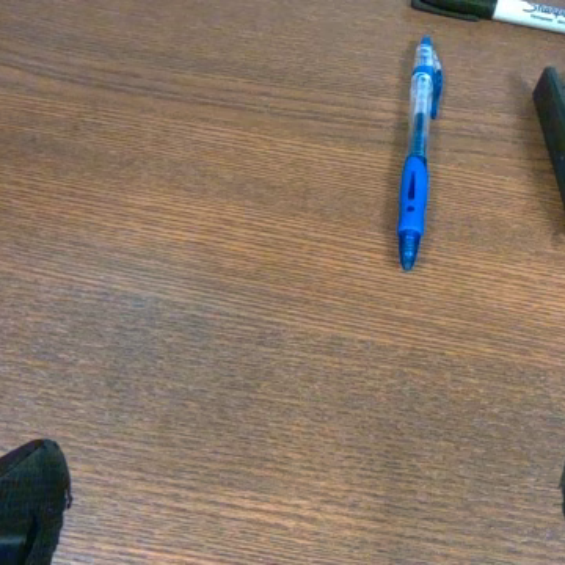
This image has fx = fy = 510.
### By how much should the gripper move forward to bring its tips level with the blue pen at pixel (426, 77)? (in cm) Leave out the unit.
20.5

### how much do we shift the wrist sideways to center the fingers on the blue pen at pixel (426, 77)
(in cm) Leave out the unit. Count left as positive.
-5.3

